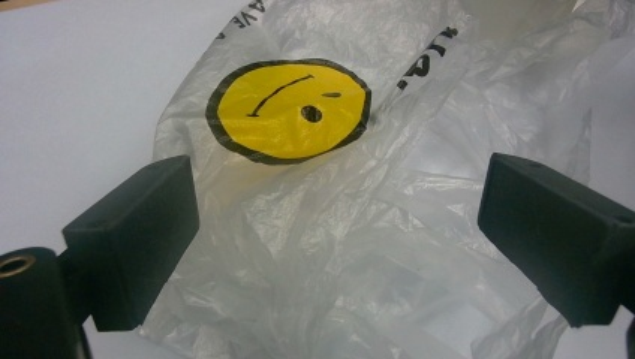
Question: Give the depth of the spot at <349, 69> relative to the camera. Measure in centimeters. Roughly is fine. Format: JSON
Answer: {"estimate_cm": 23}

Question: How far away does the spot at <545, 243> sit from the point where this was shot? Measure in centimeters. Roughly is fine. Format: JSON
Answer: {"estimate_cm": 7}

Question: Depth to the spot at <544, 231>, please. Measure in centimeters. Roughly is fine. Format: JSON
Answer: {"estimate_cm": 8}

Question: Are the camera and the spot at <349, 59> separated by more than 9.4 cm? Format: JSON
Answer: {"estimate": true}

